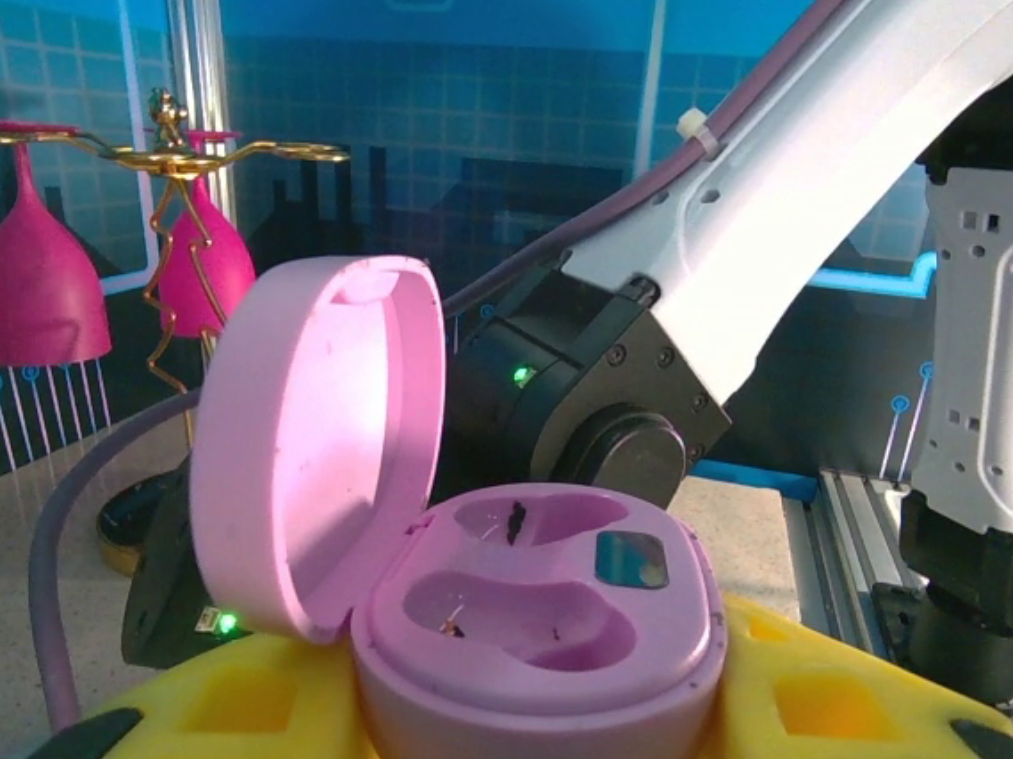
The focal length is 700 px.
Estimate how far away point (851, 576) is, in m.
0.563
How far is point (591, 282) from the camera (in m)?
0.217
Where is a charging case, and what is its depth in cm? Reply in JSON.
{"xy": [536, 624], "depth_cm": 7.8}
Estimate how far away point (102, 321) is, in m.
0.531
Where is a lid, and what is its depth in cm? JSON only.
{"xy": [314, 455], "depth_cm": 8.2}
